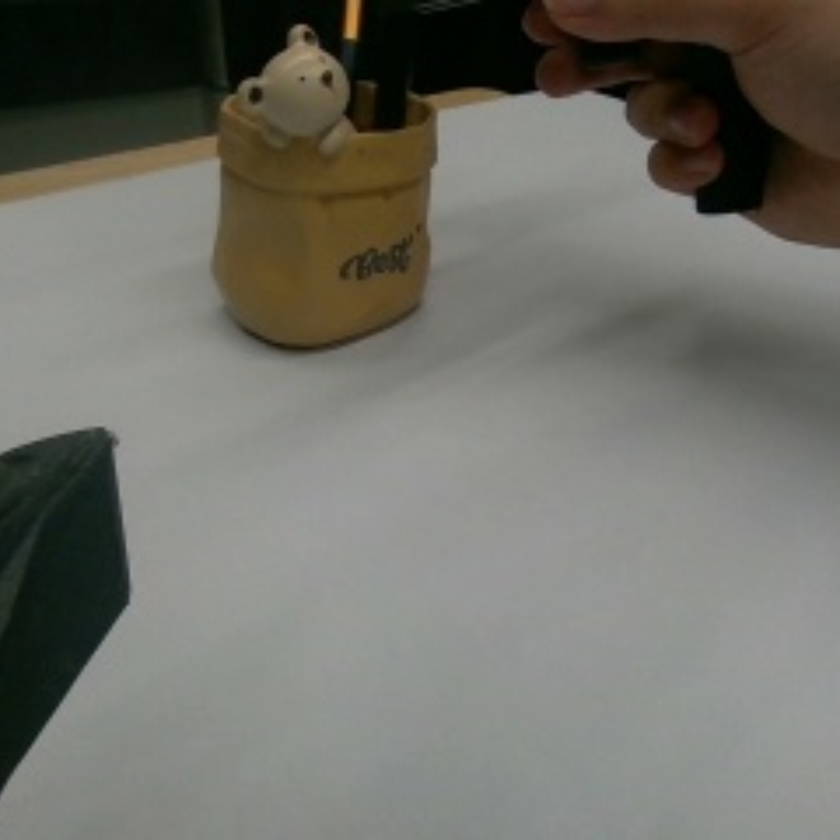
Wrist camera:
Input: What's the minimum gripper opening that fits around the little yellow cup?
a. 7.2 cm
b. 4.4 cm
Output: a
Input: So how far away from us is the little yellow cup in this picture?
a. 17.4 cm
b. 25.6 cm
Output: b
